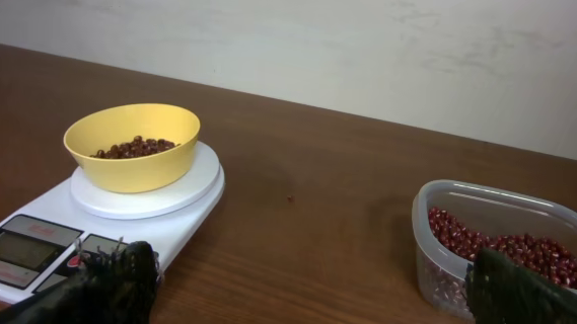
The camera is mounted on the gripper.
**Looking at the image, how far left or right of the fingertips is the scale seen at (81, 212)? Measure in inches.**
Left: 8.6 in

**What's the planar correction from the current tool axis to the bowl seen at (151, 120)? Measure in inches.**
Left: 7.5 in and down: 2.5 in

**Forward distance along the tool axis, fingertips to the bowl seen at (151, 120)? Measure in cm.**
Approx. 27.8 cm

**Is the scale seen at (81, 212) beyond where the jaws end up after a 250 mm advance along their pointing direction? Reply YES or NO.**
NO

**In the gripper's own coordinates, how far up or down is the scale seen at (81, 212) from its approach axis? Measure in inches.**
Down: 4.5 in

